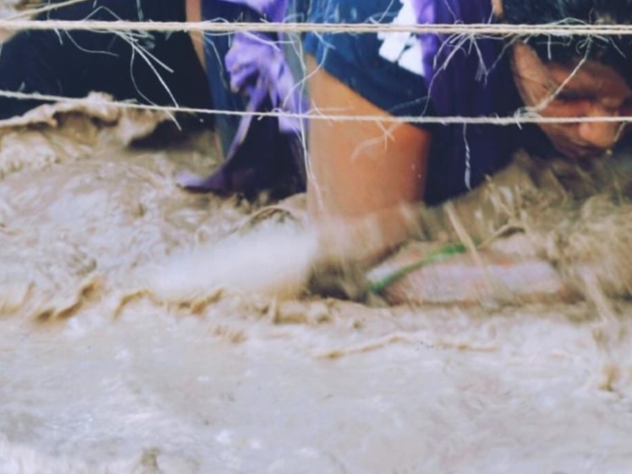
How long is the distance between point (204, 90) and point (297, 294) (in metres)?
0.67

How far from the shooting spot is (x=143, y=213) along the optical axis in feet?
11.3

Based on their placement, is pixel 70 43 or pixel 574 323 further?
pixel 70 43

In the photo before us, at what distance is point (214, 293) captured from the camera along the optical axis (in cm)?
317

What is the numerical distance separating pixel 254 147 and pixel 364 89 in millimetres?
560

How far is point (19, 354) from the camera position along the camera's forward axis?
2999mm

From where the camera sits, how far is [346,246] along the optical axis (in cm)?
311

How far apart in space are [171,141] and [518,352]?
1152 mm

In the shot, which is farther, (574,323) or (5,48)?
(5,48)

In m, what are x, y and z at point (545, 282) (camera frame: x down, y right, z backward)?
(0.10, 0.51, -3.18)

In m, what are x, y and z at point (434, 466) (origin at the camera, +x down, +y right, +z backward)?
(0.42, 0.22, -2.67)

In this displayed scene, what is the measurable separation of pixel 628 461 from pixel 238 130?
1.22 m

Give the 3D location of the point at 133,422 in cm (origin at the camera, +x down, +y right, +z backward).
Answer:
(36, -36, -278)

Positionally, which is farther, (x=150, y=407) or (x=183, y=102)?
(x=183, y=102)

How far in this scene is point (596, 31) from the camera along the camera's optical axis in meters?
2.37

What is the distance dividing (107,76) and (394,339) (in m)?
1.18

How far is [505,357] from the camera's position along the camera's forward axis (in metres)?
3.01

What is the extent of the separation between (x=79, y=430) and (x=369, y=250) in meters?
0.76

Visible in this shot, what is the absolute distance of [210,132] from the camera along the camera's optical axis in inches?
145

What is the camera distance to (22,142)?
3.67m

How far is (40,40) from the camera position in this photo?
12.2 ft
